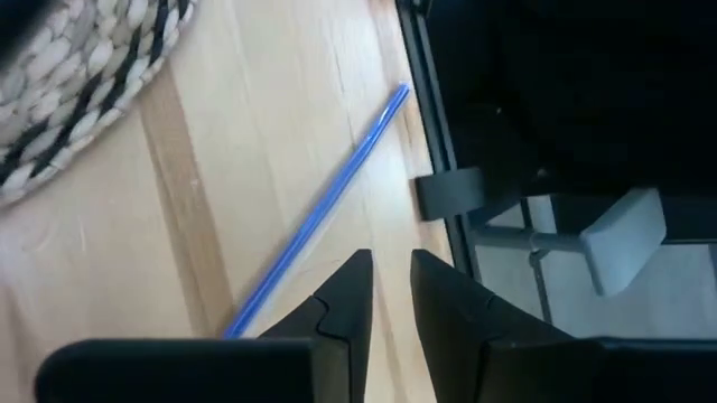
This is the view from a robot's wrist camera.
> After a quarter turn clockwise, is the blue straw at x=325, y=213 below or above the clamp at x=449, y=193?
above
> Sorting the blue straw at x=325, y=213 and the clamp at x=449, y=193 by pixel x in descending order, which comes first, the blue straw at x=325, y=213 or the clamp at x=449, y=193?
the clamp
